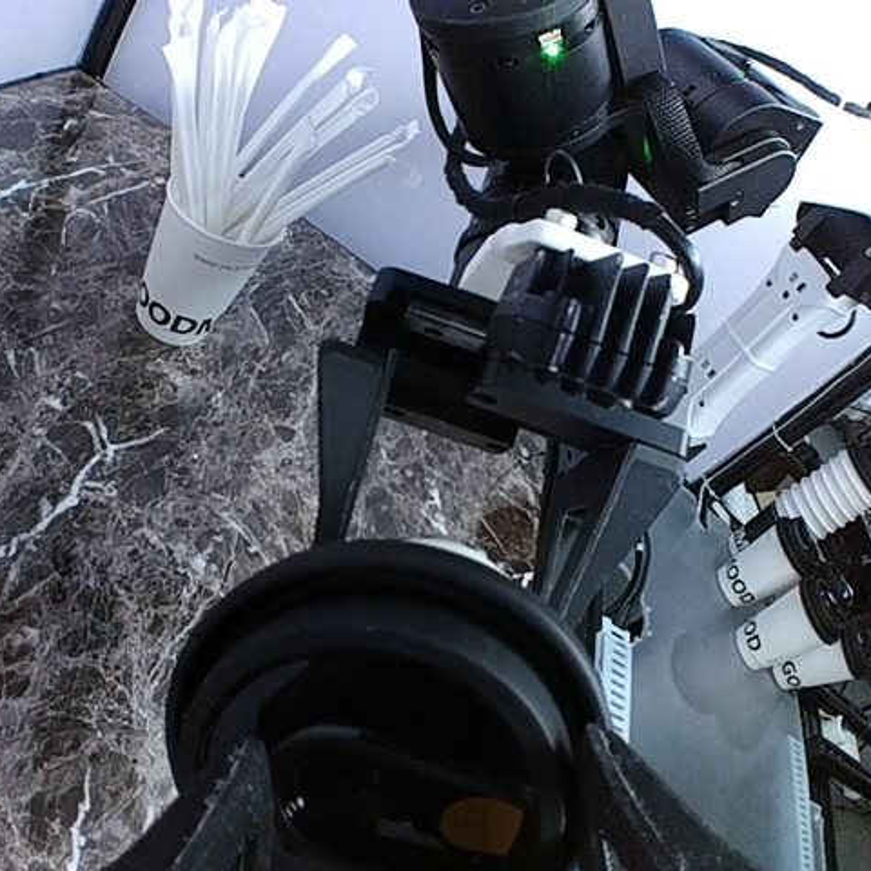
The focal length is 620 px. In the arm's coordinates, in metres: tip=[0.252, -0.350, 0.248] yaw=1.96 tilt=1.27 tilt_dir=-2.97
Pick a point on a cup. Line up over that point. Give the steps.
Cup: at (196, 273)
Going straight down, the gripper lands at: (424, 768)
Gap right in the picture ≈ -0.068 m
Gap up in the picture ≈ 0.317 m
Picture right, in the arm's axes = (cos(yaw), sin(yaw)) = (cos(1.96), sin(1.96)) = (-0.379, 0.925)
Picture up, in the arm's axes = (-sin(yaw), cos(yaw)) = (-0.925, -0.379)
Move = gap right × picture right + gap up × picture up = -0.068 × (-0.379, 0.925) + 0.317 × (-0.925, -0.379) = (-0.267, -0.183) m
New position = tip + move = (0.252, -0.350) + (-0.267, -0.183) = (-0.015, -0.533) m
Length of the move = √((-0.267)² + (-0.183)²) = 0.324 m
Lined up to begin with (within 0.02 m)? 0.324 ≥ 0.02, so no
